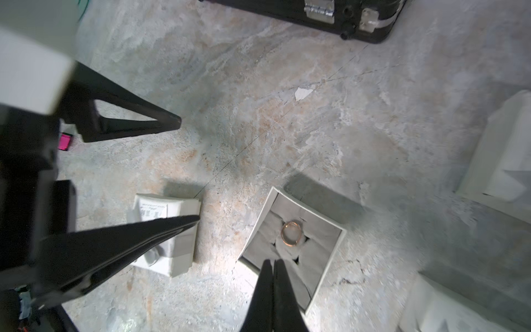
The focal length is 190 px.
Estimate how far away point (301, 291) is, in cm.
15.6
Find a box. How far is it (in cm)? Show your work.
Location: (323, 233)
Edges: (252, 231), (328, 267)
Size in the image = √((328 - 252)² + (267 - 231)²) = 84 px
Physical size ≈ 7.3 cm
Depth = focal length · physical size / size in the image = 190 · 7.3 / 84 = 16.5 cm
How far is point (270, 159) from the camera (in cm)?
21.7
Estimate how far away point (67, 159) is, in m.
0.35
